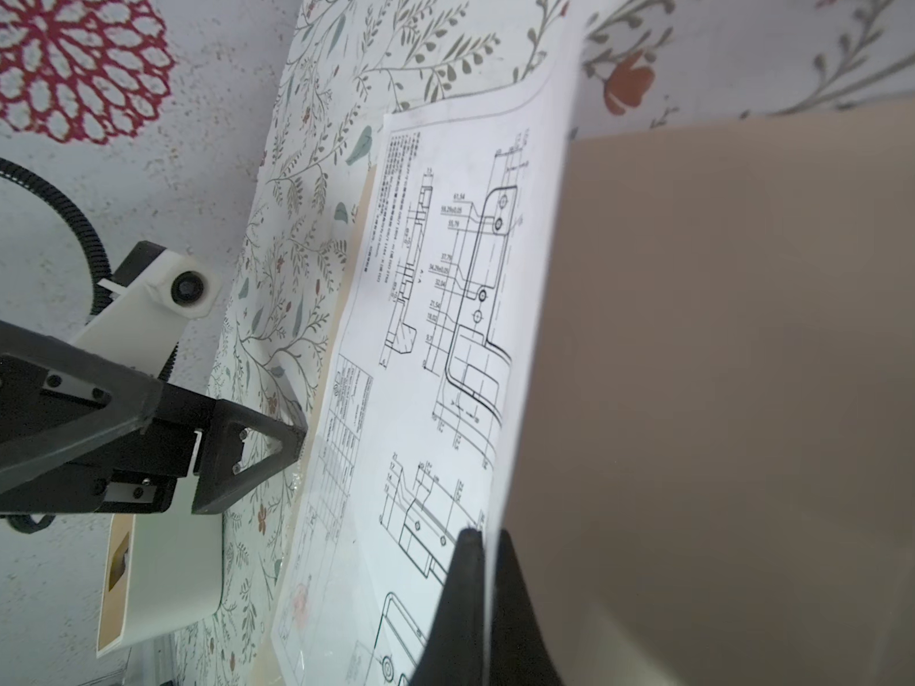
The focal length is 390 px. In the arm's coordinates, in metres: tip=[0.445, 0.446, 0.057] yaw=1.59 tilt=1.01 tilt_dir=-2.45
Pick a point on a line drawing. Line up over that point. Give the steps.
Line drawing: at (402, 332)
Where the gripper would land: (549, 531)
Gap right in the image ≈ -0.072 m
Gap up in the image ≈ 0.069 m
Image right, in the arm's axes = (cos(yaw), sin(yaw)) = (cos(1.59), sin(1.59)) = (-0.019, 1.000)
Image up, in the arm's axes = (-sin(yaw), cos(yaw)) = (-1.000, -0.019)
Move = gap right × image right + gap up × image up = -0.072 × (-0.019, 1.000) + 0.069 × (-1.000, -0.019) = (-0.068, -0.073) m
Target = tip + move = (0.445, 0.446) + (-0.068, -0.073) = (0.377, 0.373) m
Length of the move = √((-0.068)² + (-0.073)²) = 0.100 m
Lined up to begin with (within 0.02 m)? 0.100 ≥ 0.02, so no
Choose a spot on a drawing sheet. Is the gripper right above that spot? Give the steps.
Drawing sheet: at (433, 349)
Where the gripper would land: (549, 531)
Gap right in the image ≈ -0.050 m
Gap up in the image ≈ 0.059 m
Image right, in the arm's axes = (cos(yaw), sin(yaw)) = (cos(1.59), sin(1.59)) = (-0.019, 1.000)
Image up, in the arm's axes = (-sin(yaw), cos(yaw)) = (-1.000, -0.019)
Move = gap right × image right + gap up × image up = -0.050 × (-0.019, 1.000) + 0.059 × (-1.000, -0.019) = (-0.058, -0.051) m
Target = tip + move = (0.445, 0.446) + (-0.058, -0.051) = (0.387, 0.395) m
Length of the move = √((-0.058)² + (-0.051)²) = 0.077 m
Lined up (within 0.02 m)? 0.077 ≥ 0.02, so no
